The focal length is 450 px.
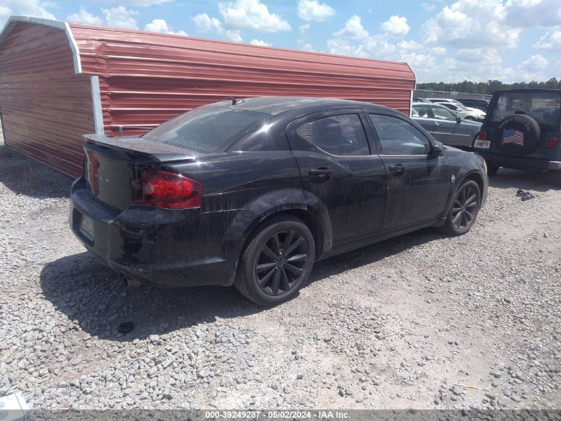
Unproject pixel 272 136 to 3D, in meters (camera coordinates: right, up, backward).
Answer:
(-0.06, 0.61, -3.66)

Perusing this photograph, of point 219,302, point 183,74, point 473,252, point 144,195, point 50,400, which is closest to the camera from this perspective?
point 50,400

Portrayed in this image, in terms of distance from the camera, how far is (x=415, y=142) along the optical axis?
4.84 m

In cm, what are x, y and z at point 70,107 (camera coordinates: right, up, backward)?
(-367, 180, -784)

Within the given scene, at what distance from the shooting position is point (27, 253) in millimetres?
4725

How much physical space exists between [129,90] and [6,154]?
6623mm

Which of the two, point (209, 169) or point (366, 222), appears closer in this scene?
point (209, 169)

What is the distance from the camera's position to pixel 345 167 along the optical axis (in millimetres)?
4031

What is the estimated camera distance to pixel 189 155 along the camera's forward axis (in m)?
3.21

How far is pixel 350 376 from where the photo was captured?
2.94m

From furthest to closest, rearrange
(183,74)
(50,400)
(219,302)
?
(183,74)
(219,302)
(50,400)

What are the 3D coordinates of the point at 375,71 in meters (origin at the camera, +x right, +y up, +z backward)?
(2.21, 3.24, -10.45)

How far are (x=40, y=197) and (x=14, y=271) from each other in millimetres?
3350

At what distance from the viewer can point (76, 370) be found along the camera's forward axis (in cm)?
291

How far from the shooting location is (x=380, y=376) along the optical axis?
2.94 meters

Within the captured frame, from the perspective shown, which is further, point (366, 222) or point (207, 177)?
point (366, 222)

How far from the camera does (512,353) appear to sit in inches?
127

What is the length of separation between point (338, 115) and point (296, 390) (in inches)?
97.2

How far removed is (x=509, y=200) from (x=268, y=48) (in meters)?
5.17

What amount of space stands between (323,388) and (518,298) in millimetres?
2247

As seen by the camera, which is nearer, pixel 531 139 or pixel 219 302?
pixel 219 302

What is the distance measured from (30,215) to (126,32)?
10.1 feet

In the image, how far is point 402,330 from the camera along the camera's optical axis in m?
3.47
